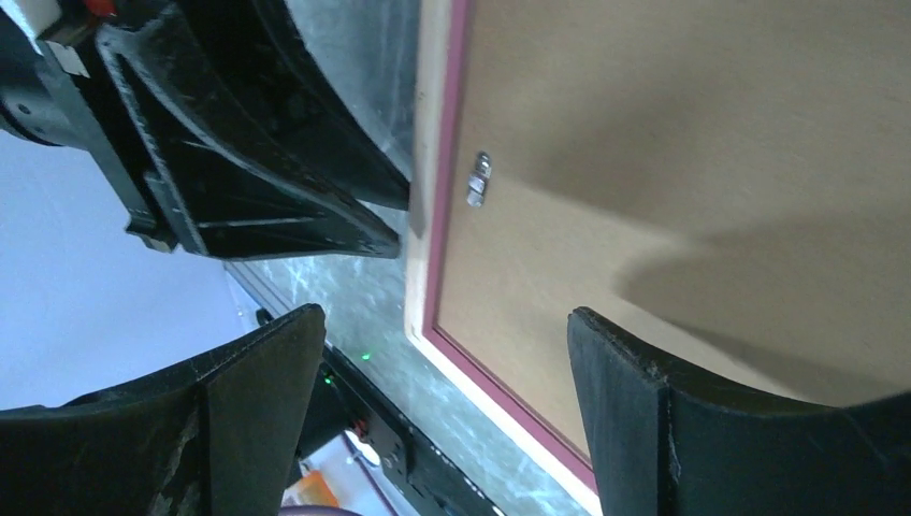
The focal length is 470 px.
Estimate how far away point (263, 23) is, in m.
0.162
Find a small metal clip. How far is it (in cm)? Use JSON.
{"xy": [479, 177], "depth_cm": 18.6}
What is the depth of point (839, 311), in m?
0.114
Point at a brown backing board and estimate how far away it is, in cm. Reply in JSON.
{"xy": [691, 126], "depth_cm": 12.3}
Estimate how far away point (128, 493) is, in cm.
6.3
